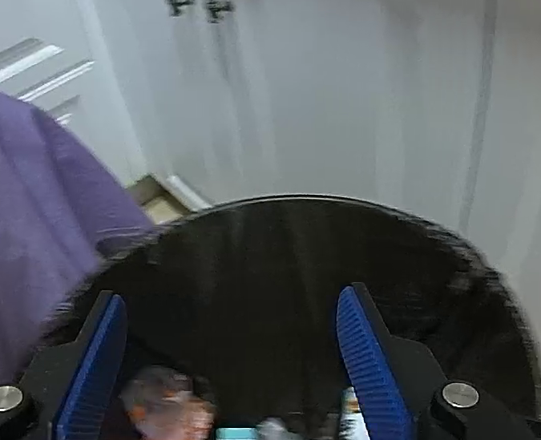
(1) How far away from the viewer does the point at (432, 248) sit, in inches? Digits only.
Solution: 11.1
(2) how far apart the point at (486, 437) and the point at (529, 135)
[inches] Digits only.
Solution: 12.6
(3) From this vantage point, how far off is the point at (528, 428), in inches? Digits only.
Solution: 3.0
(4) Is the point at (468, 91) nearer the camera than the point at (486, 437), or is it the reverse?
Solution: point at (486, 437)
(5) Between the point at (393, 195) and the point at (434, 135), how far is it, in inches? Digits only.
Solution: 3.9
